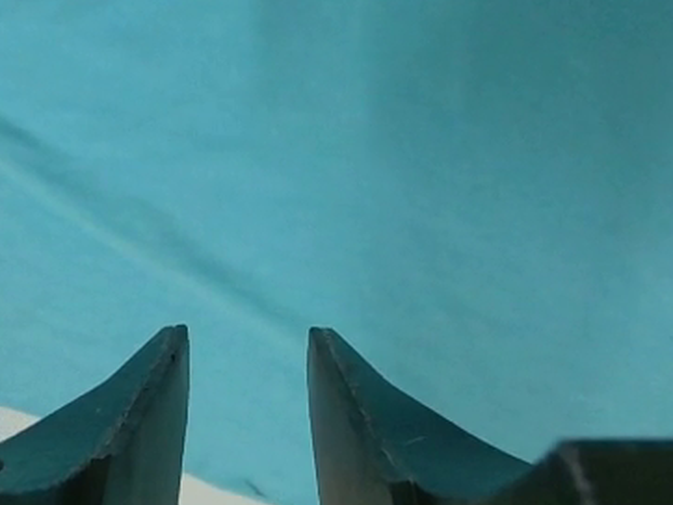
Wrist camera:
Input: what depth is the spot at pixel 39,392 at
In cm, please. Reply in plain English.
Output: The z-distance from the camera to the spot at pixel 39,392 is 36.9 cm.
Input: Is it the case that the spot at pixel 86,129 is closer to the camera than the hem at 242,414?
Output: Yes
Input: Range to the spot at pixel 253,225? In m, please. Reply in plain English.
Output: Looking through the camera, the spot at pixel 253,225 is about 0.252 m away.
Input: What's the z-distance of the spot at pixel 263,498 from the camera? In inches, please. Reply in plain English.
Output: The spot at pixel 263,498 sits 12.8 in from the camera.
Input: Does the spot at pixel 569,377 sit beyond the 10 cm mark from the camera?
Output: Yes
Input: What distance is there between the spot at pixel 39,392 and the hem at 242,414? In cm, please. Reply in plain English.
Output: The estimated distance from the hem at 242,414 to the spot at pixel 39,392 is 13.2 cm.
